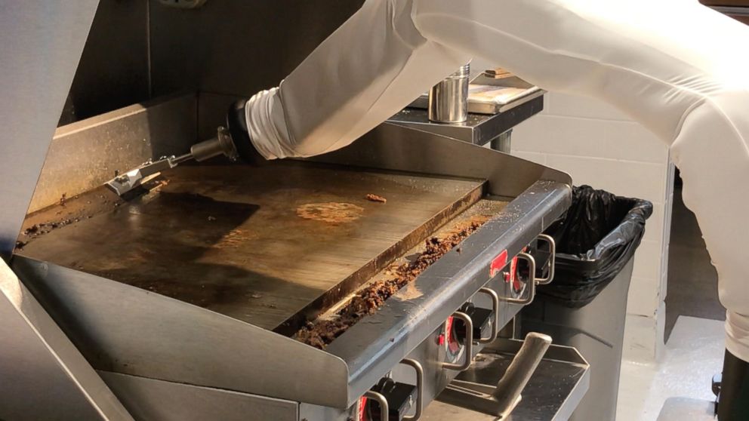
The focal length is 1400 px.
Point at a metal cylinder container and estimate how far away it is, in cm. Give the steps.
Position in the image: (450, 98)
Edge pixels: (439, 122), (466, 64)
Size in the image = sqrt((466 - 439)**2 + (122 - 64)**2) = 64 px
Real size ~ 14.5 cm
Depth = focal length * real size / size in the image = 1400 * 14.5 / 64 = 317.2 cm
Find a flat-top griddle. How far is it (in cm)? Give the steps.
Position in the image: (254, 235)
Edge pixels: (24, 253), (481, 193)
Size in the image = sqrt((481 - 24)**2 + (253 - 193)**2) = 461 px
Real size ~ 88.9 cm
Depth = focal length * real size / size in the image = 1400 * 88.9 / 461 = 270.0 cm
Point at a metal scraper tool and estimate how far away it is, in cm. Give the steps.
Position in the image: (173, 161)
Edge pixels: (108, 186), (232, 141)
Size in the image = sqrt((232 - 108)**2 + (186 - 141)**2) = 132 px
Real size ~ 27.5 cm
Depth = focal length * real size / size in the image = 1400 * 27.5 / 132 = 291.7 cm
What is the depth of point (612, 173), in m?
4.29
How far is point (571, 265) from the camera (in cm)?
340.3
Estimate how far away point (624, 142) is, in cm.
423.6
